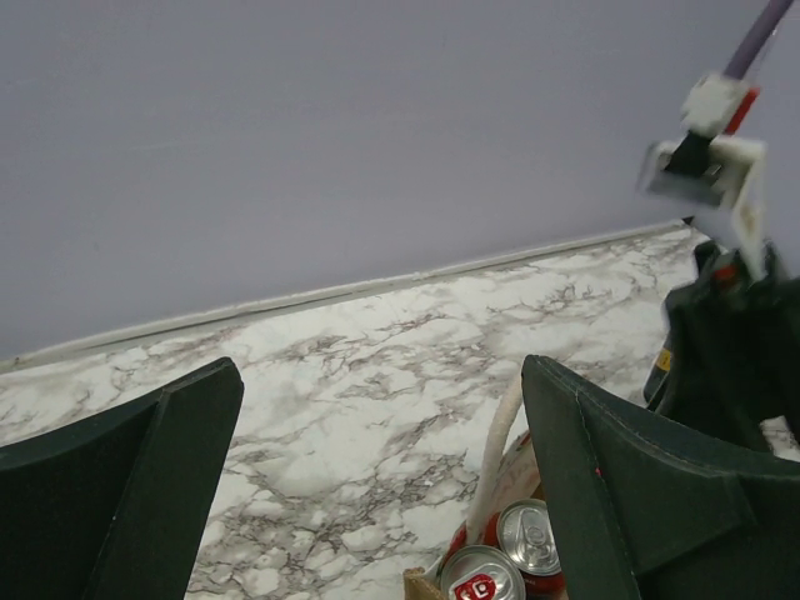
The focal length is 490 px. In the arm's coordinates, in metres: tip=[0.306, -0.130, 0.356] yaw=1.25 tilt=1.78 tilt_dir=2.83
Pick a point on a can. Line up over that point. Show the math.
Can: at (479, 574)
Spot straight below the gripper: below the picture
Error right in the picture ≈ 0.057 m
Error up in the picture ≈ 0.027 m
Picture right, in the arm's axes = (cos(yaw), sin(yaw)) = (cos(1.25), sin(1.25)) = (0.315, 0.949)
Picture up, in the arm's axes = (-sin(yaw), cos(yaw)) = (-0.949, 0.315)
Move = error right × picture right + error up × picture up = 0.057 × (0.315, 0.949) + 0.027 × (-0.949, 0.315) = (-0.008, 0.063) m
Target = tip + move = (0.306, -0.130) + (-0.008, 0.063) = (0.298, -0.067) m
Distance to move = √((-0.008)² + 0.063²) = 0.064 m
Already lined up (within 0.02 m)? 0.064 ≥ 0.02, so no
